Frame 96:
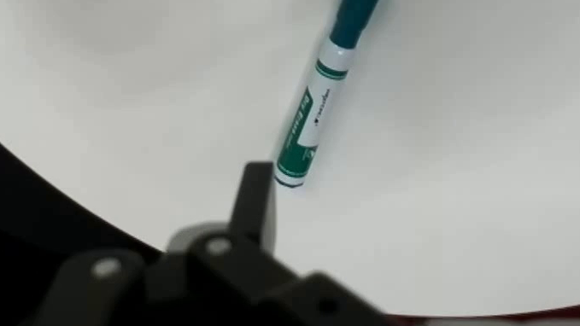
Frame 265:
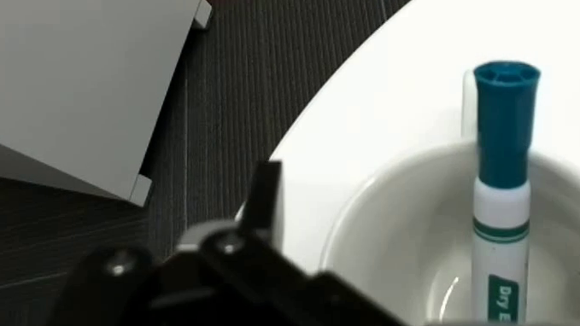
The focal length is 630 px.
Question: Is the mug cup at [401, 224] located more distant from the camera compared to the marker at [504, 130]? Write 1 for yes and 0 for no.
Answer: 1

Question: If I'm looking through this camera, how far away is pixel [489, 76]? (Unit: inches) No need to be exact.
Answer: 7

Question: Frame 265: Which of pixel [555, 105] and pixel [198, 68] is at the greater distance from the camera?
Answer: pixel [198, 68]

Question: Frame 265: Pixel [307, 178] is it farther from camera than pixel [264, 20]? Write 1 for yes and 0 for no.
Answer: 0

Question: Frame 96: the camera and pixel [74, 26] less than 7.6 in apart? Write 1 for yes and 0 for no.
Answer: 0

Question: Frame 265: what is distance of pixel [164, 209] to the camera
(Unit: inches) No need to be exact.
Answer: 46

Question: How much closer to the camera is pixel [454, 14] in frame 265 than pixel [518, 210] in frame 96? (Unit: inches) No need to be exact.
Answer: 2

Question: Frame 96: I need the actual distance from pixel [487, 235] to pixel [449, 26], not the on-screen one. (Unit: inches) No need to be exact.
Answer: 5

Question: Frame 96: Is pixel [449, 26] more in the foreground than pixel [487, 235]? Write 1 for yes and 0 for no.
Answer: 1

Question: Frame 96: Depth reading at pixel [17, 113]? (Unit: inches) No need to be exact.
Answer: 16

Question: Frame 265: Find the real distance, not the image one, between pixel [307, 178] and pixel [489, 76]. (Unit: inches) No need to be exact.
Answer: 6

